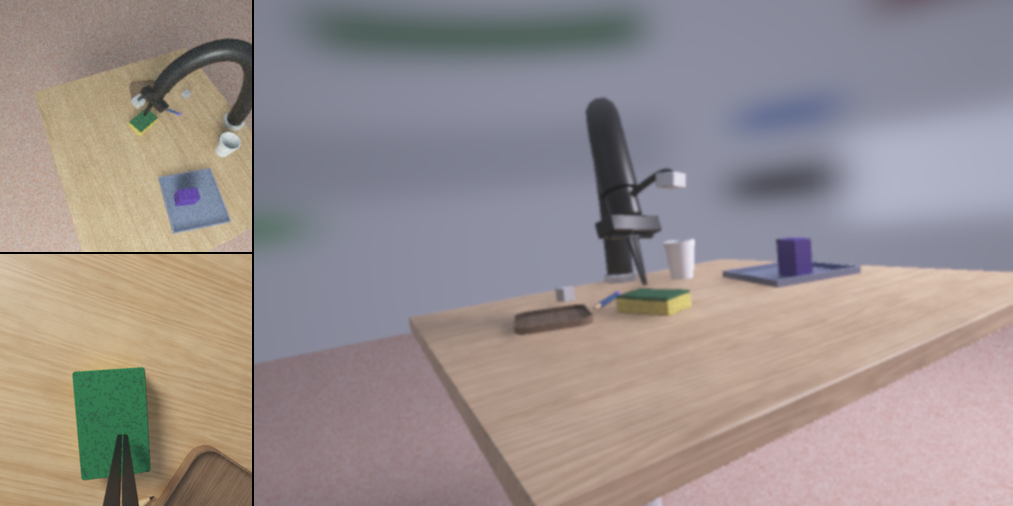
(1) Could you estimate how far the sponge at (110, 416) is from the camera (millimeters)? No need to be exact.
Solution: 177 mm
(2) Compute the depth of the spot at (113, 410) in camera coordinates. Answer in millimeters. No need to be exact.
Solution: 177 mm
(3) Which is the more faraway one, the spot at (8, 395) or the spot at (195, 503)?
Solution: the spot at (195, 503)
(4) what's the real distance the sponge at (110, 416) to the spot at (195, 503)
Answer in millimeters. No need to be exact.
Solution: 171 mm
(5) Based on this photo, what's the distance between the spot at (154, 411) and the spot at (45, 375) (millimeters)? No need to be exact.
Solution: 135 mm
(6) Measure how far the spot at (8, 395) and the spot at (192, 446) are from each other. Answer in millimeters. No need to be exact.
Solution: 231 mm
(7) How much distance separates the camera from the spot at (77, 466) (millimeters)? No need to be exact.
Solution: 209 mm
